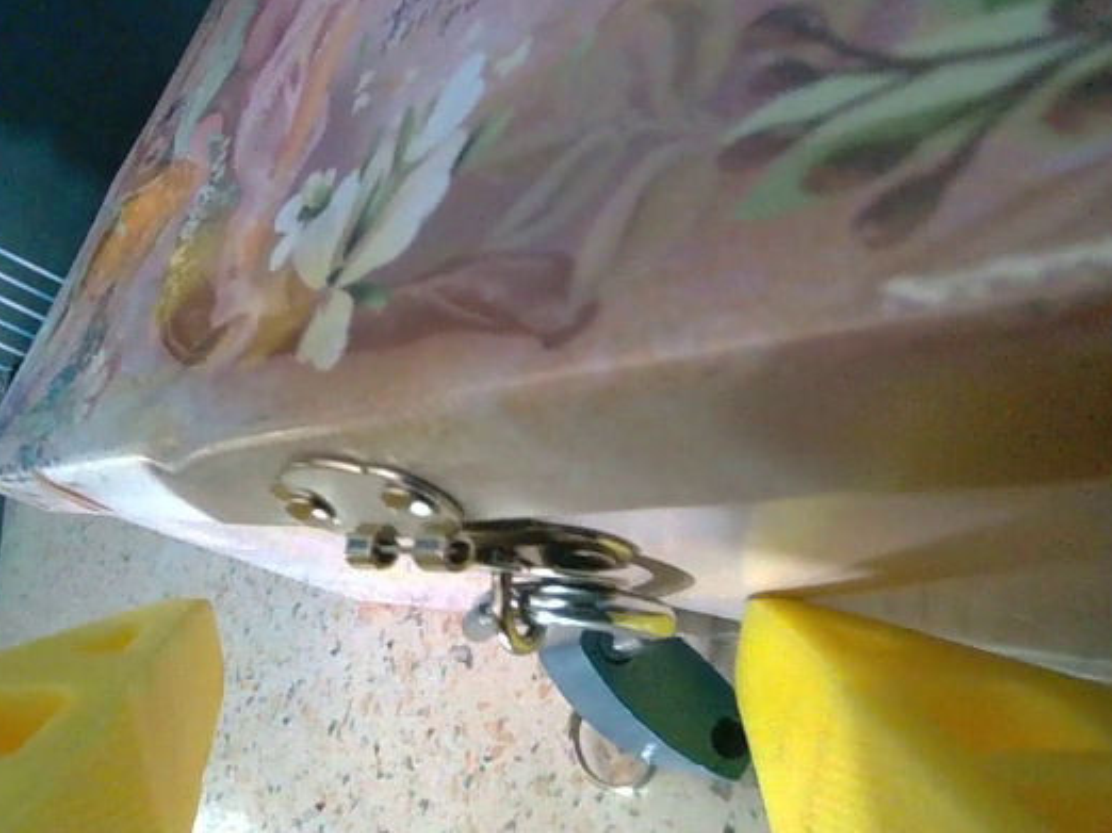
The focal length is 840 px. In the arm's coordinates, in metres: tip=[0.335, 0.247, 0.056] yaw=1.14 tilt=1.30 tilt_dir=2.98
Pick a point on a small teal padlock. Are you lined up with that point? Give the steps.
Small teal padlock: at (644, 693)
Spot straight below the gripper: (556, 670)
Gap right in the picture: about 0.005 m
Gap up in the picture: about -0.002 m
Picture right, in the arm's axes = (cos(yaw), sin(yaw)) = (cos(1.14), sin(1.14)) = (0.418, 0.909)
Picture up, in the arm's axes = (-sin(yaw), cos(yaw)) = (-0.909, 0.418)
Move = gap right * picture right + gap up * picture up = 0.005 * (0.418, 0.909) + (-0.002) * (-0.909, 0.418) = (0.004, 0.004) m
New position = tip + move = (0.335, 0.247) + (0.004, 0.004) = (0.339, 0.251) m
Distance to move = sqrt(0.004^2 + 0.004^2) = 0.006 m
Lined up (within 0.02 m)? 0.006 < 0.02, so yes
